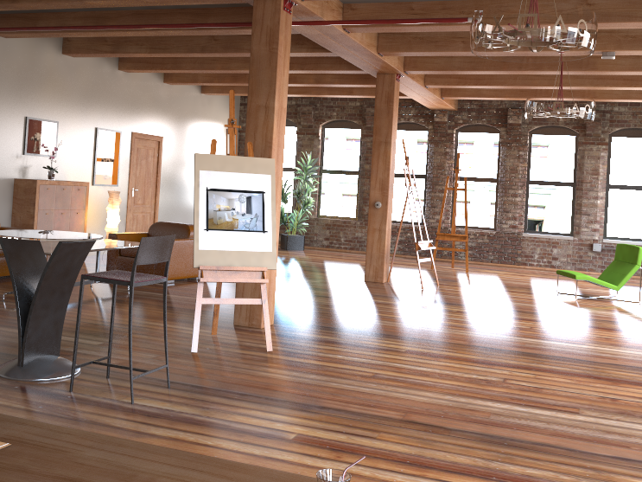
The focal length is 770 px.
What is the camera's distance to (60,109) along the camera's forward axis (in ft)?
37.5

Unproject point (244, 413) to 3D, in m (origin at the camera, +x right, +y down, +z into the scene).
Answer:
(-0.45, 1.00, 4.57)

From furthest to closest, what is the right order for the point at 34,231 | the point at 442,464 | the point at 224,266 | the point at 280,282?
the point at 280,282, the point at 224,266, the point at 34,231, the point at 442,464

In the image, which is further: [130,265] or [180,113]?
[180,113]

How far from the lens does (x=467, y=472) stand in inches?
152

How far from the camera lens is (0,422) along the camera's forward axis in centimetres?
242

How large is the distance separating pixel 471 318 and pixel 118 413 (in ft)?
16.5

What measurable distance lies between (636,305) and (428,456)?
756cm

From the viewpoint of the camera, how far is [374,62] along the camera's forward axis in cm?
1027

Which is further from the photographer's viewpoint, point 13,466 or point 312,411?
point 312,411

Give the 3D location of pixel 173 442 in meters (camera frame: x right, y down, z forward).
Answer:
(-0.75, 1.02, 3.99)

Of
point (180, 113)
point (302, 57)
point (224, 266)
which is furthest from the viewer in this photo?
point (180, 113)

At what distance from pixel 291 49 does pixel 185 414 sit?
6.65 meters

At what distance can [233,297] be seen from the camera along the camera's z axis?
904 centimetres

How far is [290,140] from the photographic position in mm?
17088

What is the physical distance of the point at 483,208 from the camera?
15733 mm

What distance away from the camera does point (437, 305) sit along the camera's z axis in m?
9.41

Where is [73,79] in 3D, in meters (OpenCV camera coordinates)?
(-3.85, -2.51, 11.66)

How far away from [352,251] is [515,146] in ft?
13.2

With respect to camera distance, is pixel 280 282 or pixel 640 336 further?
pixel 280 282

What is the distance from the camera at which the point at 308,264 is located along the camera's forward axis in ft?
44.0

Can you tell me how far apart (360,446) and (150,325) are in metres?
3.37

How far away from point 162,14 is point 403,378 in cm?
565
